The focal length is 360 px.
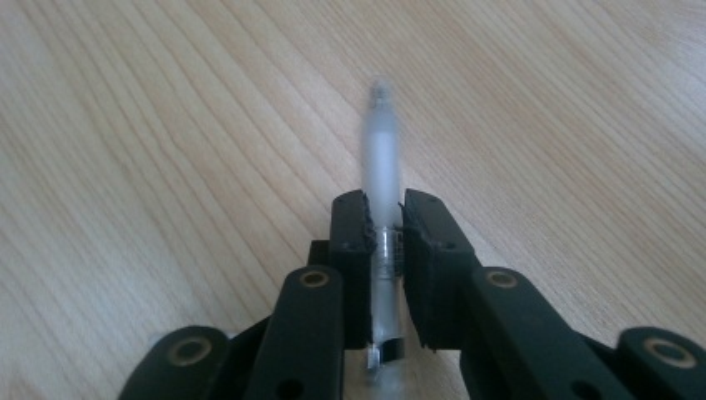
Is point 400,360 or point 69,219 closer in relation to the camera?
point 400,360

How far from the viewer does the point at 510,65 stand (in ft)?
0.433

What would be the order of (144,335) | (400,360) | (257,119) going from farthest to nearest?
(257,119)
(144,335)
(400,360)

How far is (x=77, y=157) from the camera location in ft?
0.409

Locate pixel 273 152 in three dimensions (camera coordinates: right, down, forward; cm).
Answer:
(-2.7, -1.6, 12.4)

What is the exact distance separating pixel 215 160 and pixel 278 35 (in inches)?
2.17

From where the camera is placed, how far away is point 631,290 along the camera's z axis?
10.7 centimetres

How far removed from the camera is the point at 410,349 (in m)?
0.088

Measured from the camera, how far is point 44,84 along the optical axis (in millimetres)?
134

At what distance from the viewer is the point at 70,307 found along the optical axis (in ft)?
0.359

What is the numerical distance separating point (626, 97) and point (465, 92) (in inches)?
2.23

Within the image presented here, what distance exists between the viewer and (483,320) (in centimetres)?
6.1

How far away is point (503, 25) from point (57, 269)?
0.578ft

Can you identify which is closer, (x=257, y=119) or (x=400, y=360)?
(x=400, y=360)

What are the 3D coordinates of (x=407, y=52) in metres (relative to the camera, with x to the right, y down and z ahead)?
(0.020, -0.055, 0.135)

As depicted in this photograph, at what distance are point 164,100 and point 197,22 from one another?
0.036m

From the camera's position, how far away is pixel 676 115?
124 mm

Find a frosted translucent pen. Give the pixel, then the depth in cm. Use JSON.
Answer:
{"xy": [383, 167], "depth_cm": 10.5}
